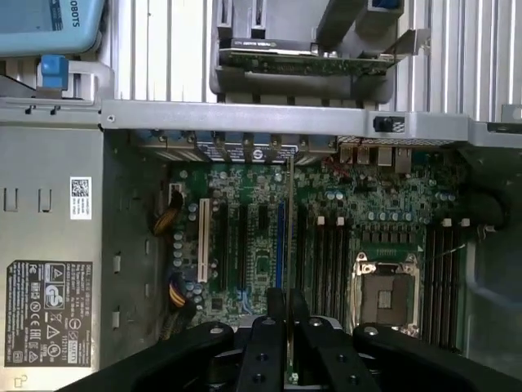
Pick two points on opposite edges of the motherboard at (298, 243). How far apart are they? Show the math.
Real size ≈ 27.4 cm
Edge pixels: (172, 243), (426, 243)
Size in pixels = 426 − 172 = 254 px
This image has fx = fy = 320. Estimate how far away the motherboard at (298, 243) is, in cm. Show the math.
Depth = focal length × real size / size in pixels = 320 × 27.4 / 254 = 34.5 cm
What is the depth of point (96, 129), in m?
0.191
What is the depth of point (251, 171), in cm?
34.3
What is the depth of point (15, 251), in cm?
18.9
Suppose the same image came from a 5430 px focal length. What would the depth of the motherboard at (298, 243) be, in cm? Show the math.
Depth = focal length × real size / size in pixels = 5430 × 27.4 / 254 = 585.8 cm
